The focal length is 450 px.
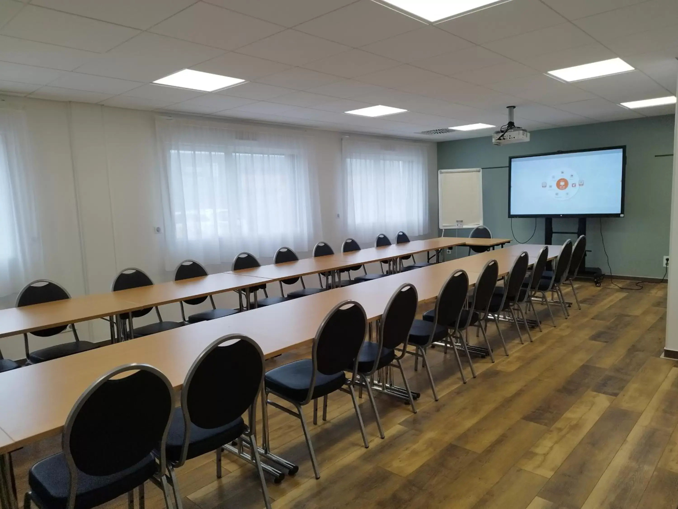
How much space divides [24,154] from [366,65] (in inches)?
135

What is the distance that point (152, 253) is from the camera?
5.49m

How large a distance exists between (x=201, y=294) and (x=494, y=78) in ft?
11.1

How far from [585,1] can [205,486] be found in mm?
3481

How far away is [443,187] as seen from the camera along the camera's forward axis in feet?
29.2

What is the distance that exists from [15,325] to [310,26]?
8.92 feet

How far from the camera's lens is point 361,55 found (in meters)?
3.53

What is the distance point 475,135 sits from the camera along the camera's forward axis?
341 inches

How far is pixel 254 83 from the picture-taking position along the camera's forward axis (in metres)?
4.25

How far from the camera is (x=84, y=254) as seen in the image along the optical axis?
4941 mm

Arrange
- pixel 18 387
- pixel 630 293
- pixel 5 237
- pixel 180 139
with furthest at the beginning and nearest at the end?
pixel 630 293
pixel 180 139
pixel 5 237
pixel 18 387

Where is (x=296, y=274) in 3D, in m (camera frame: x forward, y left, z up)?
(4.53, 0.43, -0.20)

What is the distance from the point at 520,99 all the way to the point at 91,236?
516 centimetres

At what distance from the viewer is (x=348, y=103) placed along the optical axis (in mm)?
5332

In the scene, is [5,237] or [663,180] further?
[663,180]

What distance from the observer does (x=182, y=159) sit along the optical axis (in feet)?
18.4

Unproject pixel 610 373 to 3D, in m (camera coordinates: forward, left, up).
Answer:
(3.71, -2.23, -0.98)

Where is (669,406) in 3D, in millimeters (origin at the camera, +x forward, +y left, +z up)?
(3102, -2267, -1040)

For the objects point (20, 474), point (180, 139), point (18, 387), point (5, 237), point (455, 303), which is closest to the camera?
point (18, 387)

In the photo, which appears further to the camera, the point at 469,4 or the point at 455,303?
the point at 455,303

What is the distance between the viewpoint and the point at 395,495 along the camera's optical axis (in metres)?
2.26

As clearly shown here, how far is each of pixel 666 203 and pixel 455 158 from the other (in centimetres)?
380

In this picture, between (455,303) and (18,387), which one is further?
(455,303)
